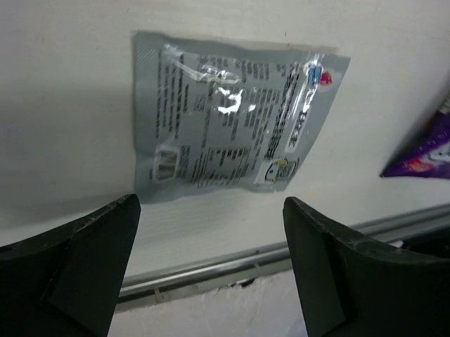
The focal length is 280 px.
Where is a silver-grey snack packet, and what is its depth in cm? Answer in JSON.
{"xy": [230, 116], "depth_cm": 14.0}
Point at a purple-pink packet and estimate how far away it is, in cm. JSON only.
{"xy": [429, 161], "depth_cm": 22.6}
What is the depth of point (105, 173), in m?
0.141
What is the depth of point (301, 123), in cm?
16.0
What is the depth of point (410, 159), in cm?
21.6
